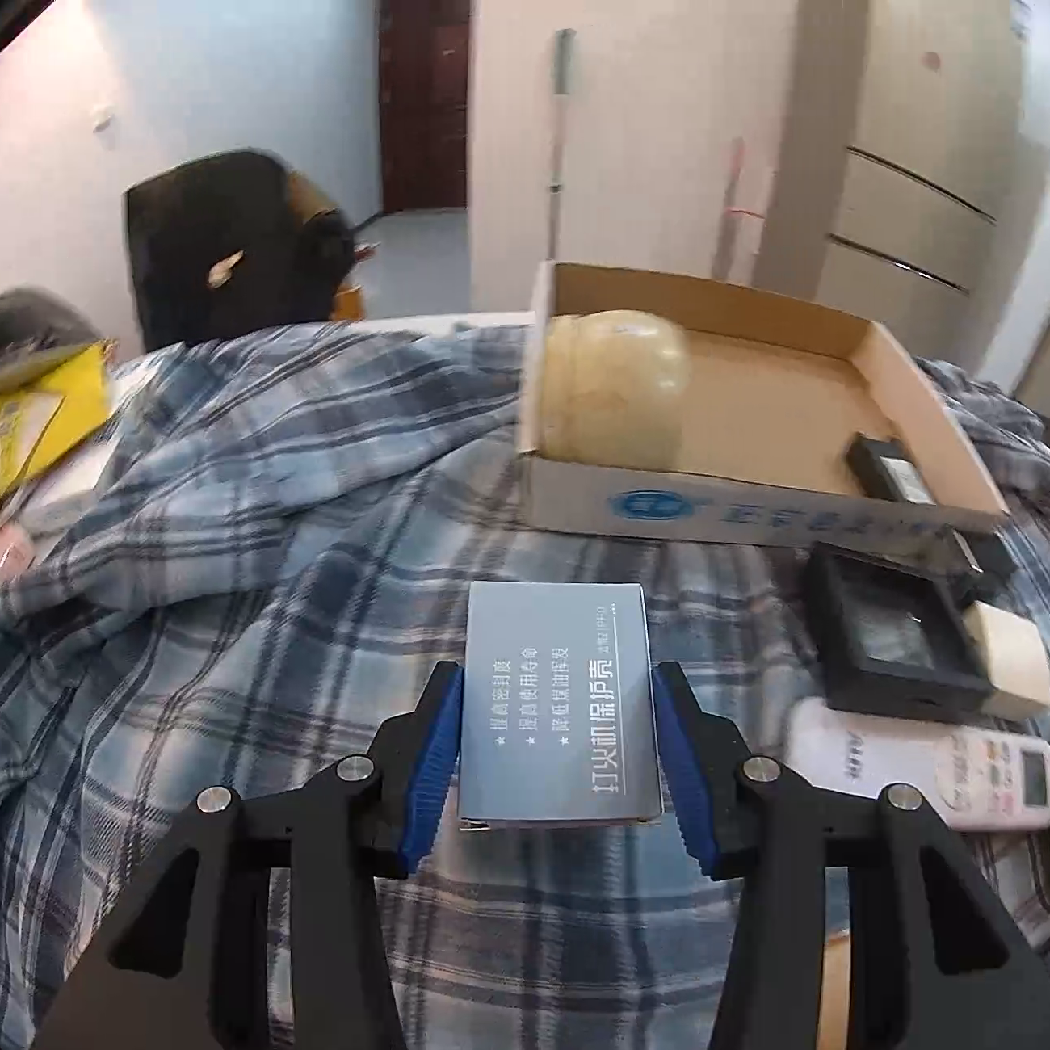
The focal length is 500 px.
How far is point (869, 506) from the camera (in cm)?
17.0
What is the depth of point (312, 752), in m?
0.130
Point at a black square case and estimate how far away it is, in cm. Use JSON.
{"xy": [894, 639], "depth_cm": 15.9}
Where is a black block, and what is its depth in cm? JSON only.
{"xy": [890, 472], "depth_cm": 20.8}
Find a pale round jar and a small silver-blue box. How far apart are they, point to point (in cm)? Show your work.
Pale round jar: at (611, 391), depth ≈ 15.4 cm
Small silver-blue box: at (556, 695), depth ≈ 11.1 cm
Offset across the image ≈ 8.6 cm
Depth offset = 15.4 - 11.1 = 4.3 cm
Distance = √(offset across the image² + depth offset²) = √(8.6² + 4.3²) = 9.6 cm
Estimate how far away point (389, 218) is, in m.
3.225
